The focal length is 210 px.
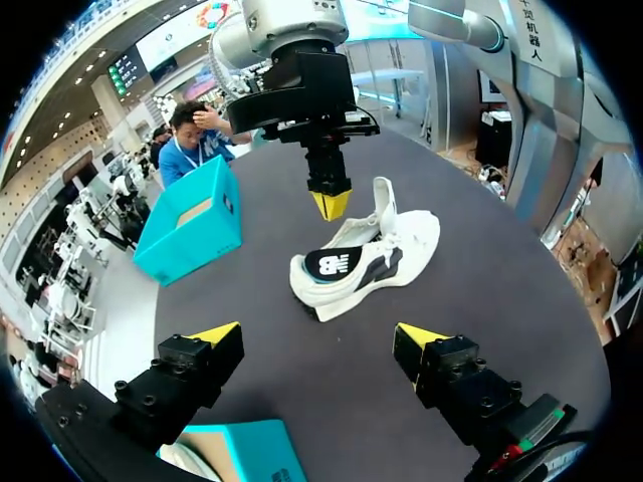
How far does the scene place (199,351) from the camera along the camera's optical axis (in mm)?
59

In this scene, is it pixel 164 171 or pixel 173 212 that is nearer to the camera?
pixel 173 212

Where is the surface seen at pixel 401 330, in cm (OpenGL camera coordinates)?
(4.1, -4.3, -9.5)

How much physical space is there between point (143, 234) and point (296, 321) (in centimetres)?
53.6

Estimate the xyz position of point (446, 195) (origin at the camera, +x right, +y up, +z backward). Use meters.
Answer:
(0.312, 0.125, -0.446)

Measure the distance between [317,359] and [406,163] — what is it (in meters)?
0.564

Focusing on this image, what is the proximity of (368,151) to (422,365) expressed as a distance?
2.298 feet

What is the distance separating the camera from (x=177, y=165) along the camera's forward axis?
3.313 ft

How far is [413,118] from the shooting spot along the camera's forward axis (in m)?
2.436

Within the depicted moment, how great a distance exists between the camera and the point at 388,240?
0.301 m

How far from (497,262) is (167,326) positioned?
2.533 ft

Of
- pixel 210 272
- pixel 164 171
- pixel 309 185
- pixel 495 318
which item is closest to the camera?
pixel 309 185

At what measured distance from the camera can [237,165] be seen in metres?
0.882

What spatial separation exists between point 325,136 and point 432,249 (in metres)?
0.273

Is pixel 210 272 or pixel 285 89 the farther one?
pixel 210 272

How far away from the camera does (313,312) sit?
14.23 inches

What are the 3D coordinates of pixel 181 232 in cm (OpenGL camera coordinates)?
(-32.3, 3.2, -42.2)

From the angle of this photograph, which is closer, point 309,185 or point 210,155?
point 309,185

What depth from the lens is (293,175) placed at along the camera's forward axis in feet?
2.193

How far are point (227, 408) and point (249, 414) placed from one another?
0.159ft

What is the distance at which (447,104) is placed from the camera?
1.344 m

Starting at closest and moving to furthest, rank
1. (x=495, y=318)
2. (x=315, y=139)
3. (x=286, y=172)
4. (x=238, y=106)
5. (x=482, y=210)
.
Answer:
(x=238, y=106) < (x=315, y=139) < (x=495, y=318) < (x=482, y=210) < (x=286, y=172)

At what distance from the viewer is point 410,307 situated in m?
0.319
